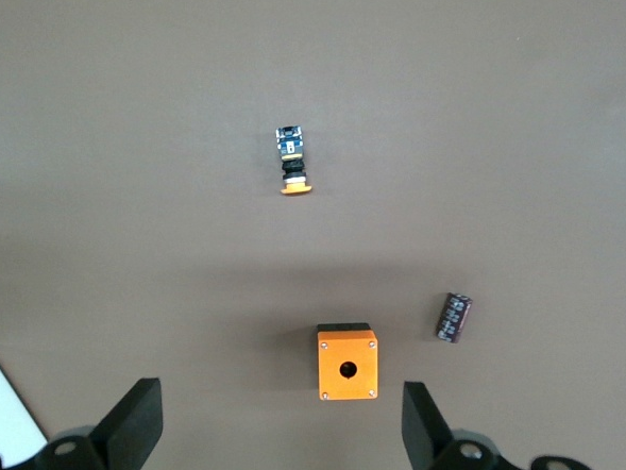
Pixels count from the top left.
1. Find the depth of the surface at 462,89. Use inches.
roughly 20.7 inches
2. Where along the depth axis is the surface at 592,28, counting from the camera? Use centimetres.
roughly 51.9 centimetres
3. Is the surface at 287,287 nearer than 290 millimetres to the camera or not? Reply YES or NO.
NO
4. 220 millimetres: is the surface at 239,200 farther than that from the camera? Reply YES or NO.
YES
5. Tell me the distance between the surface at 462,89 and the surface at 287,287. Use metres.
roughly 0.342 metres
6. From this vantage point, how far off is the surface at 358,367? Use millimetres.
roughly 502 millimetres
